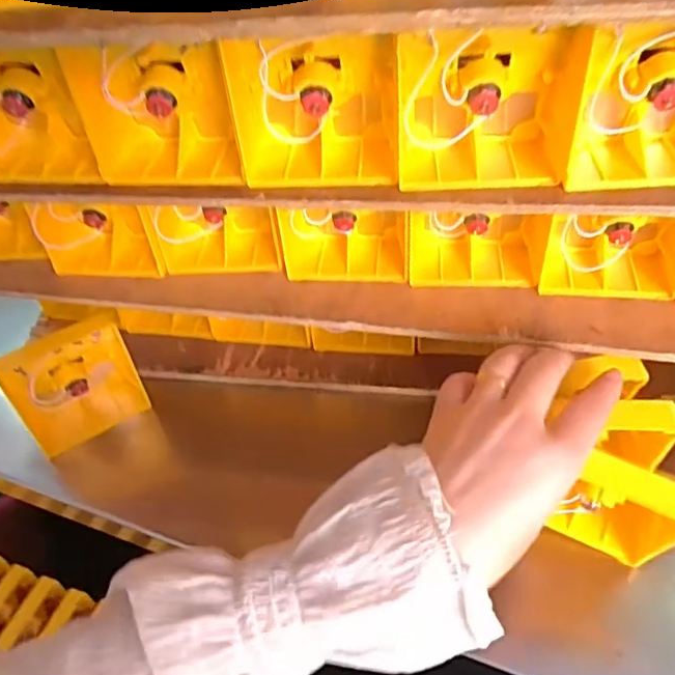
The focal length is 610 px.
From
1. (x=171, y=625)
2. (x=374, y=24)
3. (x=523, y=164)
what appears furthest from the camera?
(x=523, y=164)

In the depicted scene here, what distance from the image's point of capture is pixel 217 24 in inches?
9.21

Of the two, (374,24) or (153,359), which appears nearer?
(374,24)

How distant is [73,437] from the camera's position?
1.534ft

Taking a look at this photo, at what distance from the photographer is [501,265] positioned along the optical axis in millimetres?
408

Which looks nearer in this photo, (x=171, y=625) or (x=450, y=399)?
(x=171, y=625)

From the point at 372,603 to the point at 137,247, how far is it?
0.31m

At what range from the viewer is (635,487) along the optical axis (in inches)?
12.14

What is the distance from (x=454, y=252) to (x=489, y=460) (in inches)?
7.02

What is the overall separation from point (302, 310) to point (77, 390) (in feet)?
0.58

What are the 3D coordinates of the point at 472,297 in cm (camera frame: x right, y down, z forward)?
(8.7, -2.6, 39.7)

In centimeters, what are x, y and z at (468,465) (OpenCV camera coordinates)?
(6.0, 5.9, 28.2)

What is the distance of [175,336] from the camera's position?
52.8cm

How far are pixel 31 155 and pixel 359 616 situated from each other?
30.6cm

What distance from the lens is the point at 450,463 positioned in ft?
0.94

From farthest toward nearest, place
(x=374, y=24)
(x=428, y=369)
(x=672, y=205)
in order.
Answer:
1. (x=428, y=369)
2. (x=672, y=205)
3. (x=374, y=24)

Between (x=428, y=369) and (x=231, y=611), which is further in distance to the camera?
(x=428, y=369)

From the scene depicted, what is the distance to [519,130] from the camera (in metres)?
0.34

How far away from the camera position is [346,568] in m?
0.26

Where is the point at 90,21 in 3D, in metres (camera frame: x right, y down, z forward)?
(-0.098, -0.125, 0.245)

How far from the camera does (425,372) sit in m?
0.48

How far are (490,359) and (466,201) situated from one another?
0.277 feet

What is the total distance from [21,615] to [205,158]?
0.59m
